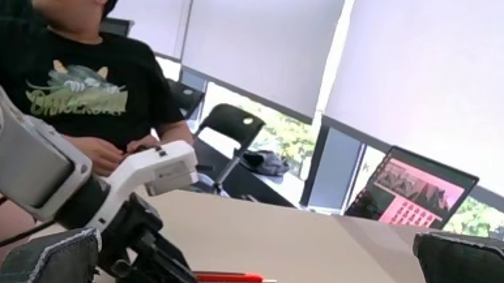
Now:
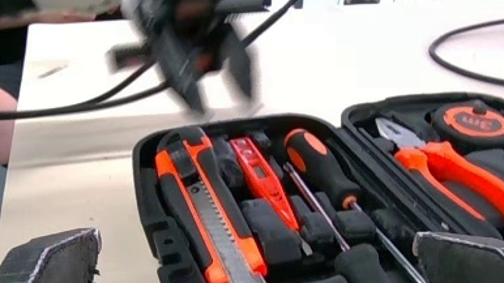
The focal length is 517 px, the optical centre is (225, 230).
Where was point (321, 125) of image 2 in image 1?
out of view
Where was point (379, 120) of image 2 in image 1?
out of view
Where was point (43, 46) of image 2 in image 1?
hidden
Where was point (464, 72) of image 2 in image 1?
out of view
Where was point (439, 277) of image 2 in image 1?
on the gripper
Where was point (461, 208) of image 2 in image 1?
out of view
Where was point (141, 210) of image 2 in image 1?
out of view
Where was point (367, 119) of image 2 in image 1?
out of view
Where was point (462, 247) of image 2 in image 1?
on the gripper
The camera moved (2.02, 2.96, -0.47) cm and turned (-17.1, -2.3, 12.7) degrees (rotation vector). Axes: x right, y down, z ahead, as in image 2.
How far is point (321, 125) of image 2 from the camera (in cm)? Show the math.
Match in image 1: out of view, so can't triangulate
Depth by eye ≈ 36.1 cm
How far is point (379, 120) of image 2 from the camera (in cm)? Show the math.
Match in image 1: out of view, so can't triangulate
Depth by eye ≈ 37.4 cm
